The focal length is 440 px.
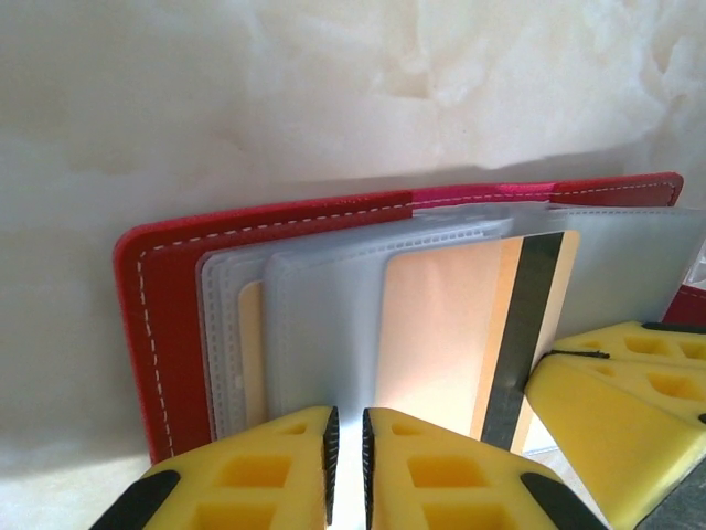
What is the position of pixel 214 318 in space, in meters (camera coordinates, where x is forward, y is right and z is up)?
(0.075, -0.023, -0.009)

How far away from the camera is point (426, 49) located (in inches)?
3.26

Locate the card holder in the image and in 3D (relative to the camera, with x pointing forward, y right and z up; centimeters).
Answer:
(166, 320), at (7.2, -3.0, -0.9)

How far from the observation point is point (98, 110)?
61 millimetres

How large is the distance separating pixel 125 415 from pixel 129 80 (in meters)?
0.060

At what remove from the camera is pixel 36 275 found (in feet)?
0.214

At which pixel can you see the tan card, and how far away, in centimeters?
(442, 331), 10.0 centimeters

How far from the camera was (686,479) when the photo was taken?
91 mm

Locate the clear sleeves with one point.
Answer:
[320,320]

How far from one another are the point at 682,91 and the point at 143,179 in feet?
0.505

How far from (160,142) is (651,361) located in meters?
0.126

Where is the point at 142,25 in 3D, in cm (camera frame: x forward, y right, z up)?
(6.0, -2.8, 3.4)

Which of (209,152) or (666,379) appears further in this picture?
(666,379)

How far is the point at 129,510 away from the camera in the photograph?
2.12 inches

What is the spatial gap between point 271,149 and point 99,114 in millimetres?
27

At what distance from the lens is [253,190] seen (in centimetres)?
7.7

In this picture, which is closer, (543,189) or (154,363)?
(154,363)

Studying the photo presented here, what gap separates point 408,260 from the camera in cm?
8.7

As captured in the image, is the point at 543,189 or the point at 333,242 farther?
the point at 543,189

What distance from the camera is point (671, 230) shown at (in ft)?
0.404
